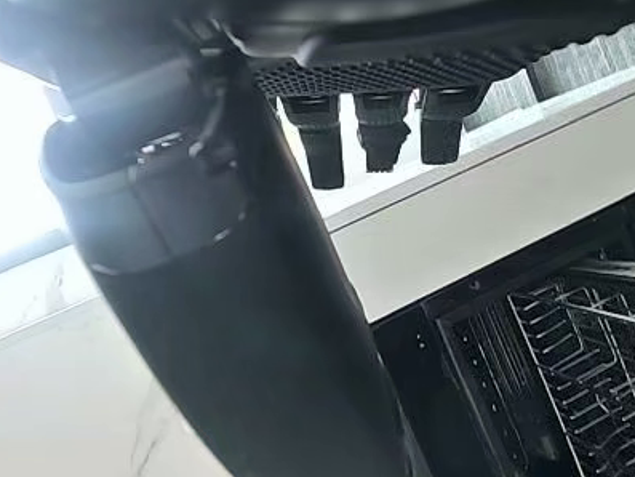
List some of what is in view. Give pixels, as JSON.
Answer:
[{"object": "rack", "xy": [603, 360]}]

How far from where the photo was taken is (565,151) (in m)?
0.484

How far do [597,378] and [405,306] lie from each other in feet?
0.758

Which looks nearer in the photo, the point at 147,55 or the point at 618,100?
the point at 147,55

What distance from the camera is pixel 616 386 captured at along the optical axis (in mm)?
520

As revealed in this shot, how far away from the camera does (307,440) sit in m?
0.084

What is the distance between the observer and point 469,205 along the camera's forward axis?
1.538ft

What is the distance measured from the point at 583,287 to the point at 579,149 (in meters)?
0.139

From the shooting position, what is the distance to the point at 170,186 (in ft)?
0.205

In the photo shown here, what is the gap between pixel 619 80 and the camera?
0.510 metres

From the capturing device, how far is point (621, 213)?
49.5 centimetres

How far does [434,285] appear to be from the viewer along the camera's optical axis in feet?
1.528

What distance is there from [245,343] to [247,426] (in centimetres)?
1.7

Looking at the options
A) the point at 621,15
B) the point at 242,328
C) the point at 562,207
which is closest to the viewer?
the point at 621,15

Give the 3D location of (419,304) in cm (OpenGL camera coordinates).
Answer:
(9.7, -6.3, -46.4)

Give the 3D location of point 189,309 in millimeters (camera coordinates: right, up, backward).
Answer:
(-19, -10, -71)

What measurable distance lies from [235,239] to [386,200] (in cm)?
39.7

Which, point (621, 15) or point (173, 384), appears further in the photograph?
point (173, 384)
